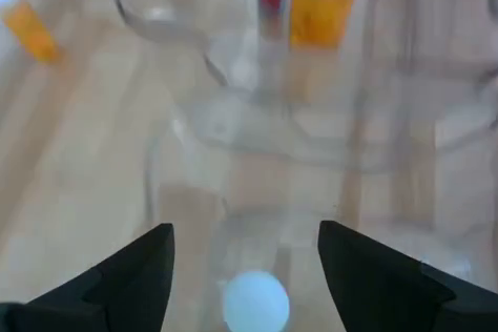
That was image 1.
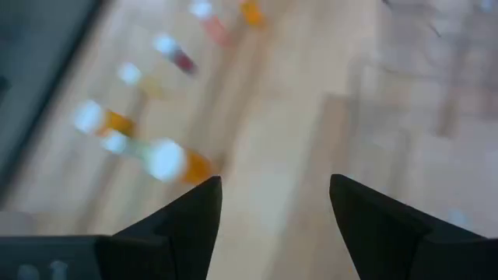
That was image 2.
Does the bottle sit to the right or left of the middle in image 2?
Left
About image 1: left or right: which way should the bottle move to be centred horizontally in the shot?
Right
